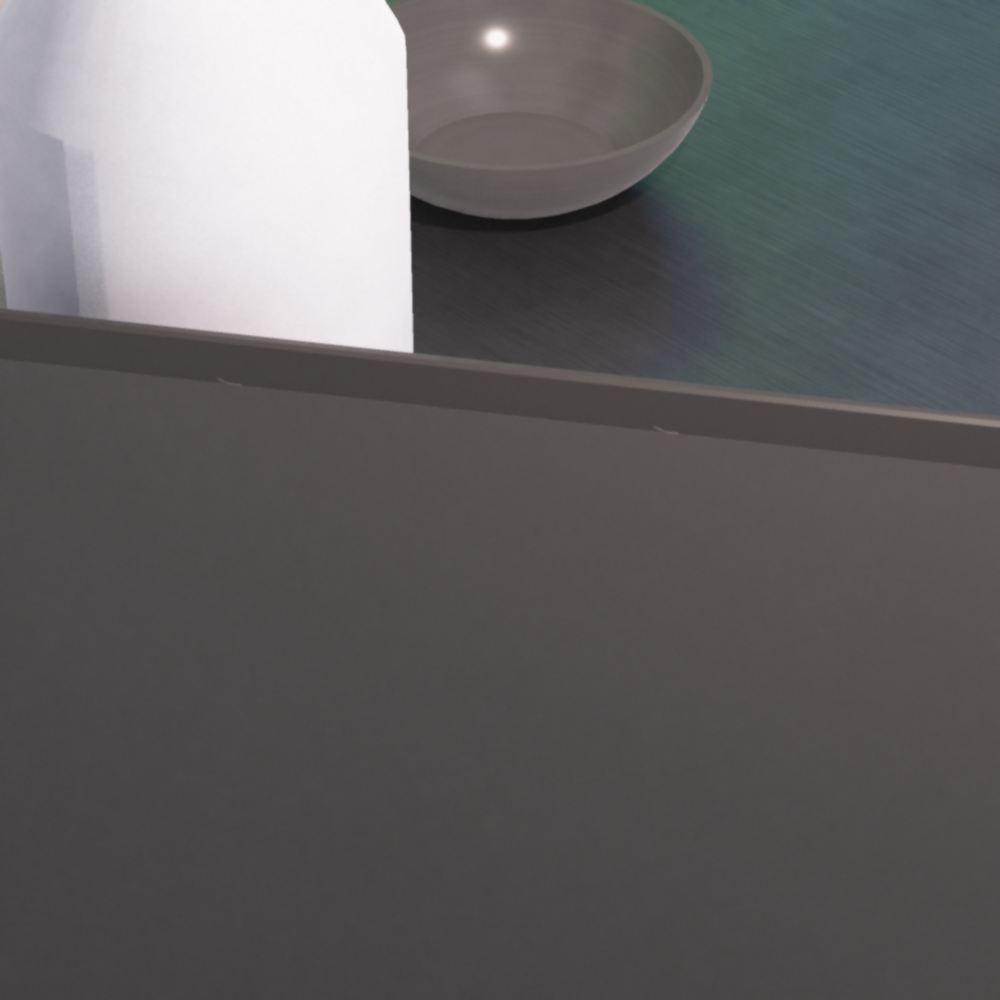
What's the difference between how far the bowl located at (543,100) is and how far the point at (840,958) is from the camera?
49.1 cm
In three-dimensional space, how far apart are the point at (511,142) and the bowl located at (543,100)?
2.7 cm
Find the distance between the point at (743,586) and the point at (632,50).
52.1 cm
